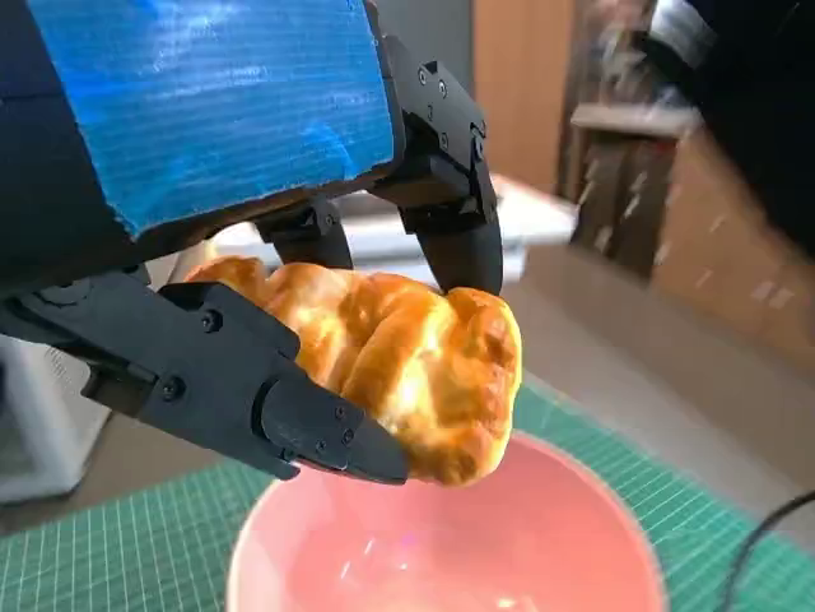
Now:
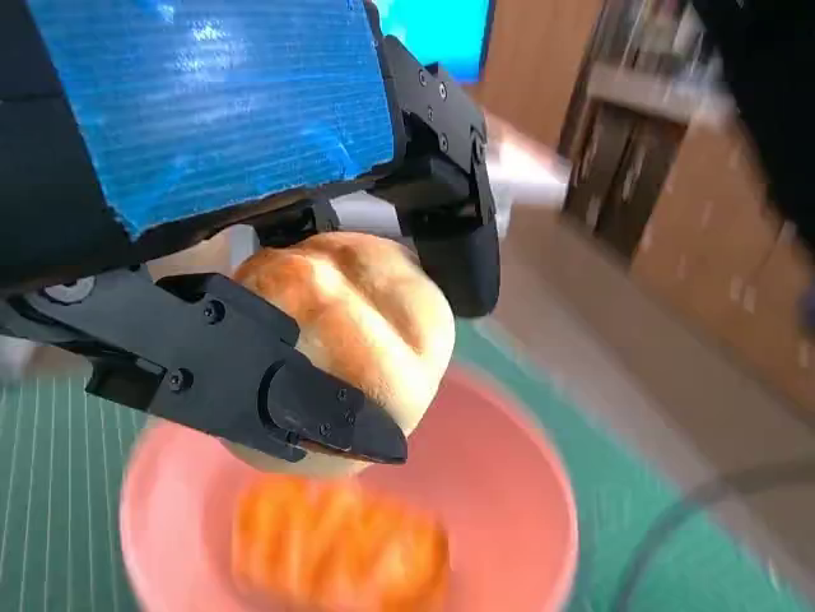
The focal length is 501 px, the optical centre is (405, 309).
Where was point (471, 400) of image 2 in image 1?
[527, 462]
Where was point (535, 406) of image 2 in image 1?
[586, 451]
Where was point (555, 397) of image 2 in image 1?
[604, 438]
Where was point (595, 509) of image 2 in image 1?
[668, 549]
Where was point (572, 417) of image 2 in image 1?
[625, 457]
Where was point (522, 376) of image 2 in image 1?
[568, 423]
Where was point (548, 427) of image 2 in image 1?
[603, 471]
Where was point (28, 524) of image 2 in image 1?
out of view
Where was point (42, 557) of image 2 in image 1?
out of view
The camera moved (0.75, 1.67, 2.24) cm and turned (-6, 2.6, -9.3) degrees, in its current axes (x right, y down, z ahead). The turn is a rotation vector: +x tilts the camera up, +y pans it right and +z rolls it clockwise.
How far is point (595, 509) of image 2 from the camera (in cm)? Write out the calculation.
In image 1: (668, 549)
Lens distortion: small
Without the rotation = (668, 549) rotated by (6, -2.6, 9.3) degrees = (594, 518)
Shift in y = 518 − 509 = 9 px, too small to triangulate
Estimated depth ≈ 35.0 cm
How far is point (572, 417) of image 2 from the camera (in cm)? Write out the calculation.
In image 1: (625, 457)
Lens distortion: small
Without the rotation = (625, 457) rotated by (6, -2.6, 9.3) degrees = (572, 430)
Shift in y = 430 − 417 = 13 px
Pixels from centre = 430 − 309 = 121 px
Depth = (focal length × move down − pixels from centre × move ahead) ÷ shift = (501 × 1.67 − 121 × 2.24) ÷ 13 = (836.67 − 271.04) ÷ 13 = 565.63 ÷ 13 = 43.5 cm
